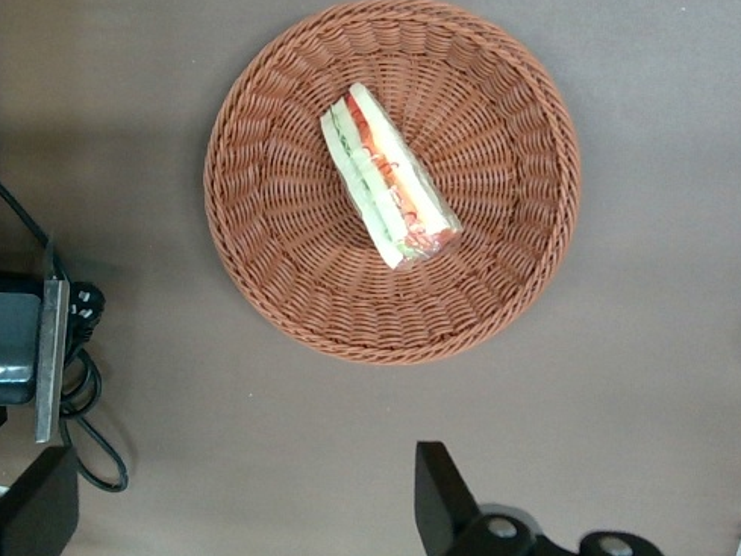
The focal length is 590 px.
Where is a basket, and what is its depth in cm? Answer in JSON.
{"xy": [281, 255], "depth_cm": 52.3}
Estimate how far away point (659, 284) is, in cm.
52.4
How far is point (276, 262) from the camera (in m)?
0.517
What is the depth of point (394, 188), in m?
0.408
